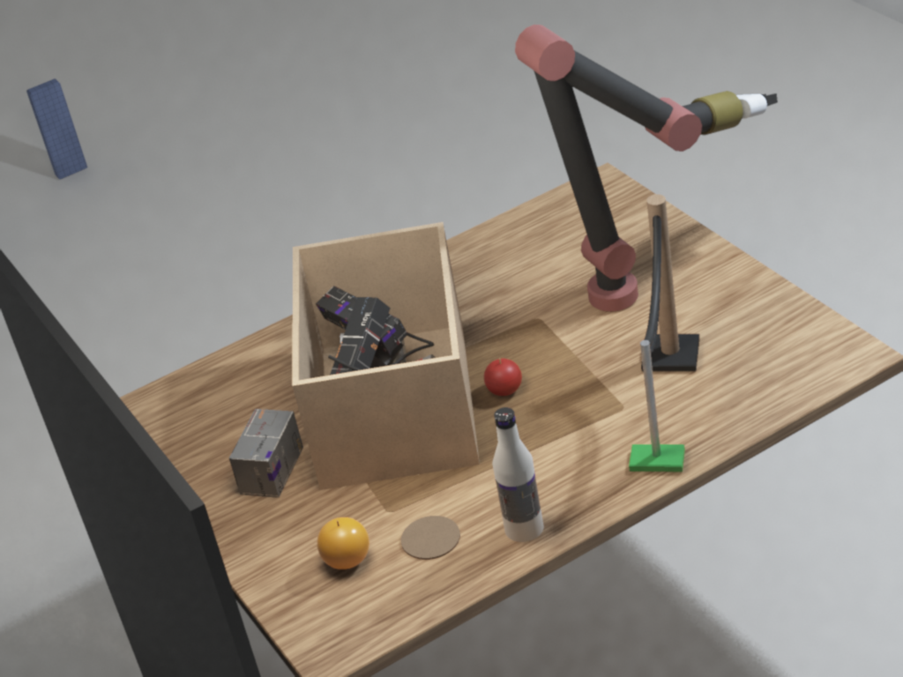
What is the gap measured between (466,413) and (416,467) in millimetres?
134

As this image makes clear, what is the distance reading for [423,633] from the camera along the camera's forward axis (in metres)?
2.53

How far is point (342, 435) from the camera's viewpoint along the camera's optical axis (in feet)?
8.98

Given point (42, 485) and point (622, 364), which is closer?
point (622, 364)

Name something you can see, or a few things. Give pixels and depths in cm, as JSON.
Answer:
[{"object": "coaster", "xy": [430, 537], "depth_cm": 267.6}, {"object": "bottle", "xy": [516, 481], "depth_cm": 256.8}]

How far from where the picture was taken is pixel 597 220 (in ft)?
9.68

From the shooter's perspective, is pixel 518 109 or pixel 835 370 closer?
pixel 835 370

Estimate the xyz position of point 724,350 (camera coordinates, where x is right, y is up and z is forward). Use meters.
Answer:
(0.459, -0.020, 2.930)

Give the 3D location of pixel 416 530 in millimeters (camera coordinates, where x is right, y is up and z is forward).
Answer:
(-54, -296, 2693)

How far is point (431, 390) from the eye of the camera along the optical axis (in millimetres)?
2696

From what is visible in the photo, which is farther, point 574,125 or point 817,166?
point 817,166

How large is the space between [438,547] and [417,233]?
0.59 metres

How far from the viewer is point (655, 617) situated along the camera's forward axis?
3.40 metres

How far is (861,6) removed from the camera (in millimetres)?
5178

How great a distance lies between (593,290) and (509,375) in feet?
0.90

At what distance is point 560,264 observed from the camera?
3.20 metres

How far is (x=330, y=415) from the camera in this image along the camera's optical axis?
2712 mm

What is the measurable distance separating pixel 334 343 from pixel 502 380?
1.192 feet
